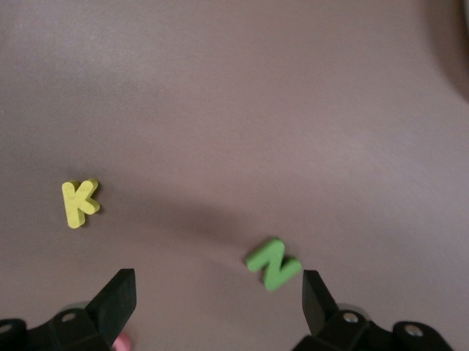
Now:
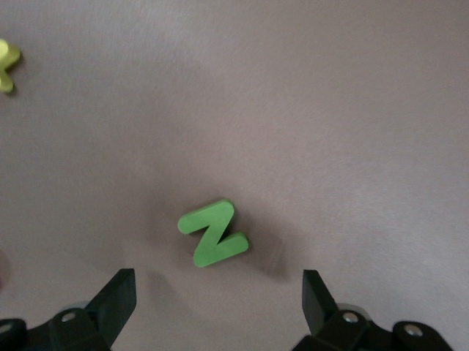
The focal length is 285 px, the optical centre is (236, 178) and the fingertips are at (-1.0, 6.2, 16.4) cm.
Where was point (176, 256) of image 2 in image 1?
[253, 287]
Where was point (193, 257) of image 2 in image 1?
[265, 286]
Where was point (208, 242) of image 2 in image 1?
[272, 272]
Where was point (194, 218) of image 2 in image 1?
[258, 258]
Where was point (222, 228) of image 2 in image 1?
[279, 259]
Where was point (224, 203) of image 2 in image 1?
[276, 243]
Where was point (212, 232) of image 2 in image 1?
[273, 264]
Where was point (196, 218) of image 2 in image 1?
[259, 258]
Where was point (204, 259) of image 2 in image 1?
[273, 285]
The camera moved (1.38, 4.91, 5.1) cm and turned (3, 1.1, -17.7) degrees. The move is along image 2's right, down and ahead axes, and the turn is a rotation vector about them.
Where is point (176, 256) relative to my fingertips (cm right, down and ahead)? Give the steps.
In image 1: (253, 287)
Lens distortion: small
Corrected for the turn = (253, 287) rotated by (-3, -1.1, 17.7) degrees = (211, 303)
Parallax in y = 303 − 256 = 47 px
Pixels from centre = 303 − 178 = 125 px
Depth = (focal length × move down − pixels from centre × move ahead) / parallax = (285 × 4.91 − 125 × 5.1) / 47 = (1399.35 − 637.5) / 47 = 761.85 / 47 = 16.2 cm
Right of the camera = (x − centre x) × depth / focal length = (176 − 236) × 16.2 / 285 = -3.4 cm
Down from the camera = (y − centre y) × depth / focal length = (256 − 178) × 16.2 / 285 = 4.4 cm
From the fingertips = (right, down, depth) − fingertips = (-3.4, 4.4, 16.2) − (-1.0, 6.2, 16.4) = (-2.4, -1.8, -0.2) cm
Would the fingertips close on that exact spot? no
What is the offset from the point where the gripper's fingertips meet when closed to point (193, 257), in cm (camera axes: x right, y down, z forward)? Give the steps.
In image 1: (265, 286)
Lens distortion: small
Corrected for the turn = (265, 286) rotated by (-3, -1.1, 17.7) degrees = (223, 306)
Parallax in y = 306 − 257 = 49 px
Pixels from centre = 306 − 178 = 128 px
Depth = (focal length × move down − pixels from centre × move ahead) / parallax = (285 × 4.91 − 128 × 5.1) / 49 = (1399.35 − 652.8) / 49 = 746.55 / 49 = 15.2 cm
Right of the camera = (x − centre x) × depth / focal length = (193 − 236) × 15.2 / 285 = -2.3 cm
Down from the camera = (y − centre y) × depth / focal length = (257 − 178) × 15.2 / 285 = 4.2 cm
From the fingertips = (right, down, depth) − fingertips = (-2.3, 4.2, 15.2) − (-1.0, 6.2, 16.4) = (-1.3, -2.0, -1.2) cm
Would the fingertips close on that exact spot? no
